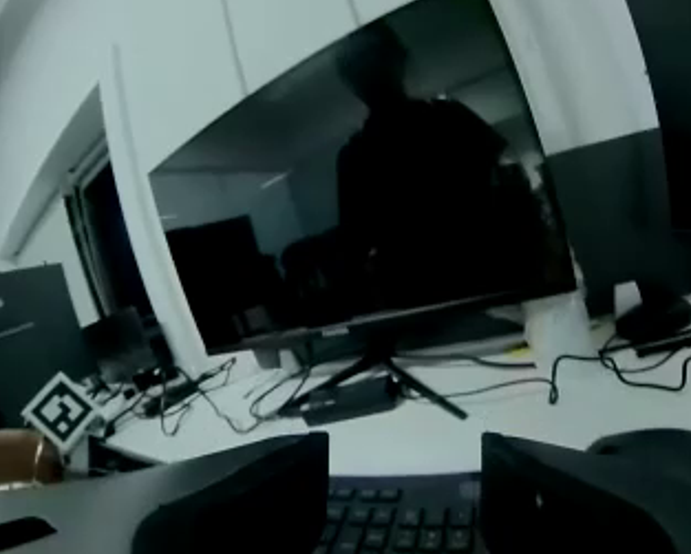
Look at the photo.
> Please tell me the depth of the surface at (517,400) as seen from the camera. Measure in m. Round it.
0.32 meters.
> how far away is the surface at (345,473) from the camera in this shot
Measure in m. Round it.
It's roughly 0.32 meters from the lens.
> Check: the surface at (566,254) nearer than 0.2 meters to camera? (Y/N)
N
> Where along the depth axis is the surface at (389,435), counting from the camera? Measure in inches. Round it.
The depth is 14 inches.
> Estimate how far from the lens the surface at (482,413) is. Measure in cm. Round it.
It's roughly 33 centimeters from the lens.
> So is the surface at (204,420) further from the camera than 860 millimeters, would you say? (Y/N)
N
